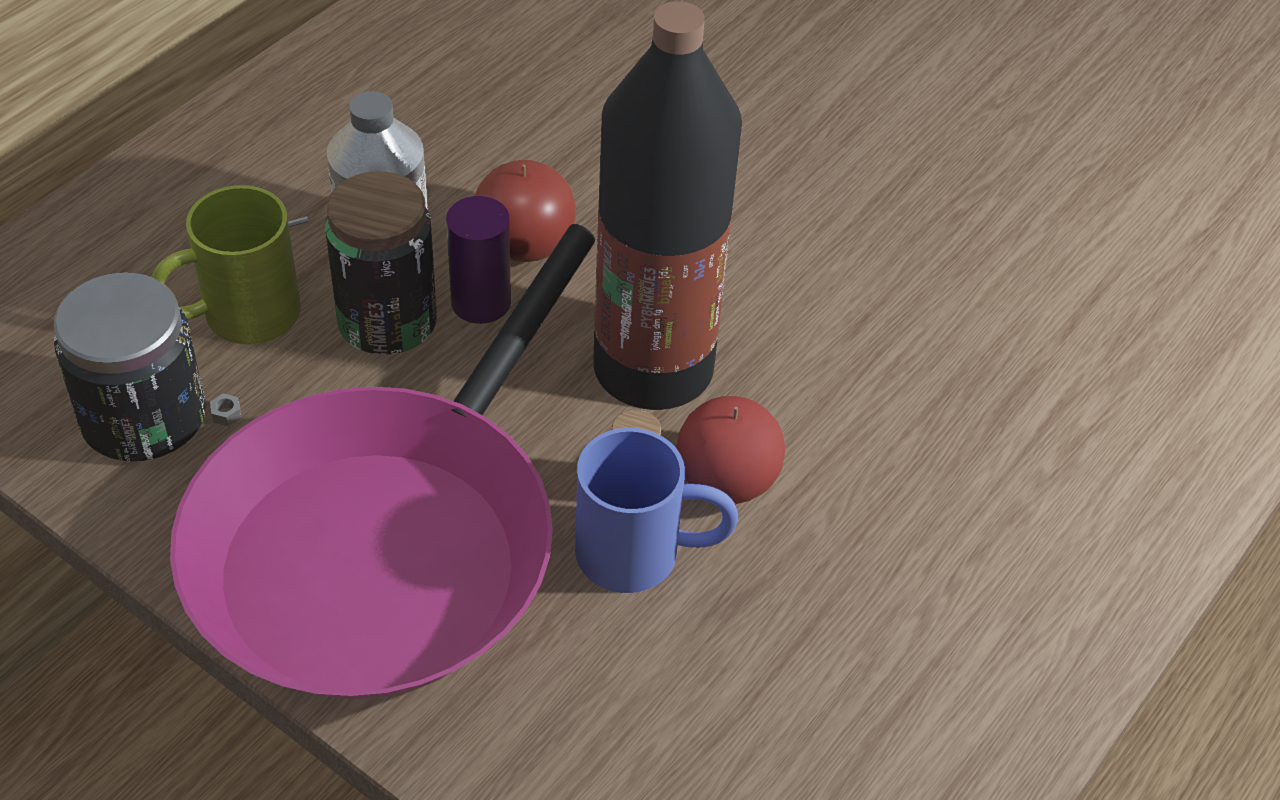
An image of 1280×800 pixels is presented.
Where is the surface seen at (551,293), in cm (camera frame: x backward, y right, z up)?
(-124.5, -6.2, 7.5)

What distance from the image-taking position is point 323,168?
1.41m

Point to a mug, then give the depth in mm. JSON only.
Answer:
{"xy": [642, 534], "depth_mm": 1111}

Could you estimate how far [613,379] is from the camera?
4.108ft

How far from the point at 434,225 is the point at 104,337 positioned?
30.9 cm

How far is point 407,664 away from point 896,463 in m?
0.37

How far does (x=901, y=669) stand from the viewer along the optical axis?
1.13 m

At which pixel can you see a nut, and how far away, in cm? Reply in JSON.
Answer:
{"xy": [222, 404], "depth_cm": 124.0}

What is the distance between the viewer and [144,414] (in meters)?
1.17

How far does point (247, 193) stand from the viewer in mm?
1259

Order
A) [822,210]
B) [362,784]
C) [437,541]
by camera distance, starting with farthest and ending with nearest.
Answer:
[822,210] → [437,541] → [362,784]

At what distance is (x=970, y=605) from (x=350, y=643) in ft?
1.32

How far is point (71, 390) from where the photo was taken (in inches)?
45.95

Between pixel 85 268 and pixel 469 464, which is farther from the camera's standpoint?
pixel 85 268

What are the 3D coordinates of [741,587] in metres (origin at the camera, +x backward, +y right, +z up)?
(-1.166, 0.067, -0.123)

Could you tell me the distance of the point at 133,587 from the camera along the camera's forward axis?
3.759 feet

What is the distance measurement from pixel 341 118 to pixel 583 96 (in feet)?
0.65

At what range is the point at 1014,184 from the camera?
1428 mm

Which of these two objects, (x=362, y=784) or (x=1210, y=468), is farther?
(x=1210, y=468)
